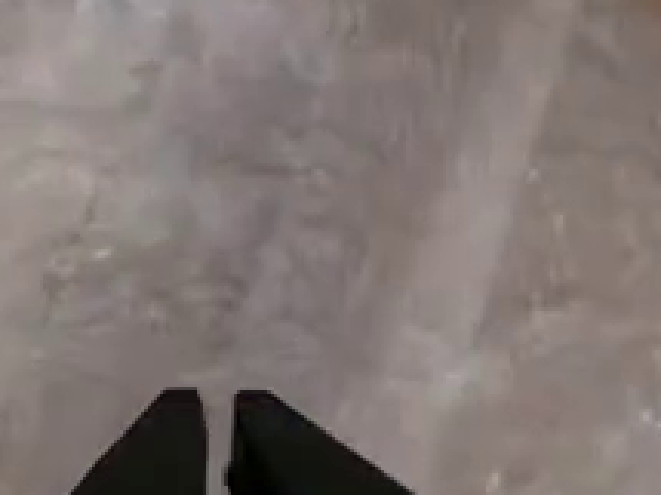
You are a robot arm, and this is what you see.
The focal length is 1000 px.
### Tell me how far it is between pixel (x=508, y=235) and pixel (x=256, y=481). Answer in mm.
Around 116 mm

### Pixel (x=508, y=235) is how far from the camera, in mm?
Around 197 mm

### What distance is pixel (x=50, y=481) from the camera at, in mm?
Around 167 mm

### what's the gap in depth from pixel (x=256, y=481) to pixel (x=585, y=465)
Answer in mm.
Around 106 mm

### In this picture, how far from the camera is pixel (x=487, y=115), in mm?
Around 198 mm

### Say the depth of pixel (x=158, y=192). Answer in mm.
Around 178 mm

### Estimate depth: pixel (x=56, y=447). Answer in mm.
Around 168 mm

